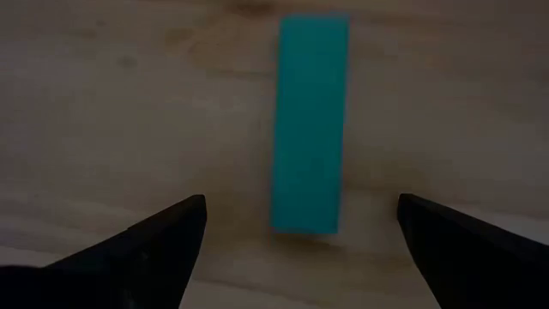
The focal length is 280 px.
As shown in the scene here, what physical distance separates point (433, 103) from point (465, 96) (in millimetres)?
12

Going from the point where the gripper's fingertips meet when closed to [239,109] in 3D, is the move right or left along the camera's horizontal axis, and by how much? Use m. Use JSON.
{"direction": "left", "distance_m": 0.025}

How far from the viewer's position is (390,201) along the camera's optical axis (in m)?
0.108

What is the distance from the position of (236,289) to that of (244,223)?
0.091 feet

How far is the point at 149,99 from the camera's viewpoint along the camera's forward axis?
0.112m

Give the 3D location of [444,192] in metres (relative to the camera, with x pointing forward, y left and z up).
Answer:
(0.107, -0.065, -0.014)

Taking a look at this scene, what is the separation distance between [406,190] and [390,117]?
2.9 centimetres

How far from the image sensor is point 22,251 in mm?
118

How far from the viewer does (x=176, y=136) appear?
0.112 meters

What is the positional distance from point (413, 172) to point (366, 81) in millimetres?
40

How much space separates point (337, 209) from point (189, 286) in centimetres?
7.0

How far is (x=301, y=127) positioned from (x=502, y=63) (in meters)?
0.081

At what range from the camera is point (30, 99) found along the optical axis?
115 mm

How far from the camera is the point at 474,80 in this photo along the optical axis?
10.5cm

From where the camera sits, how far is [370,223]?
10.9cm

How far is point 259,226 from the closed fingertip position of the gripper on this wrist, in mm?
19

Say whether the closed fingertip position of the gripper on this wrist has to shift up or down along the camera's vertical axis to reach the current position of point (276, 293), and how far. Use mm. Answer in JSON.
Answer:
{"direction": "down", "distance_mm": 36}

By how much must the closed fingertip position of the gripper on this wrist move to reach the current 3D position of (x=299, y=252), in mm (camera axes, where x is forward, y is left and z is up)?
(2, 1, -19)

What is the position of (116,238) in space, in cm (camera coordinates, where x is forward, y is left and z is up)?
(6.9, 4.0, -2.0)

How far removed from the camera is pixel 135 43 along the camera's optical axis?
0.367 ft

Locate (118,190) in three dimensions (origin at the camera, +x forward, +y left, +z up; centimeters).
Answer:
(11.5, 6.5, -1.4)

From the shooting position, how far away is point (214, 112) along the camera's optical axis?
0.111 meters
